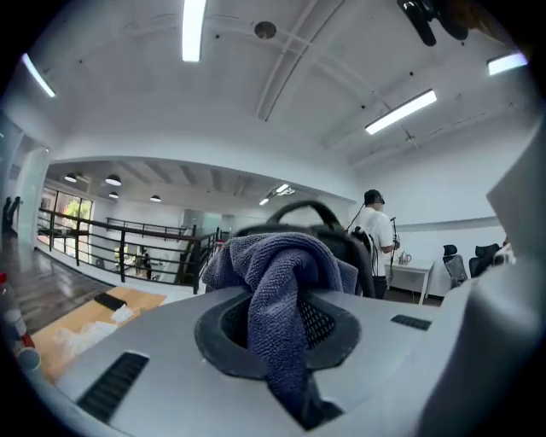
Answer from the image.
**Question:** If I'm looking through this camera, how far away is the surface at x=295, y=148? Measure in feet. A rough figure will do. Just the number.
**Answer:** 8

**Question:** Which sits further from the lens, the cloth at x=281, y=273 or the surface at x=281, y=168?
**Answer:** surface at x=281, y=168

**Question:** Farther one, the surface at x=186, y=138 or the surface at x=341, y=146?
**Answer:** surface at x=341, y=146

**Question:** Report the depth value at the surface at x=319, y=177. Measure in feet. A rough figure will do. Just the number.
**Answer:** 9

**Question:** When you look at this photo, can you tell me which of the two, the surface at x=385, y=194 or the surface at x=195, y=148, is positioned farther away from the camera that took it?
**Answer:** surface at x=385, y=194

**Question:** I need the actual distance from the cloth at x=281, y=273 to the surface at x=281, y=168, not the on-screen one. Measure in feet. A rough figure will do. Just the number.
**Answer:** 8

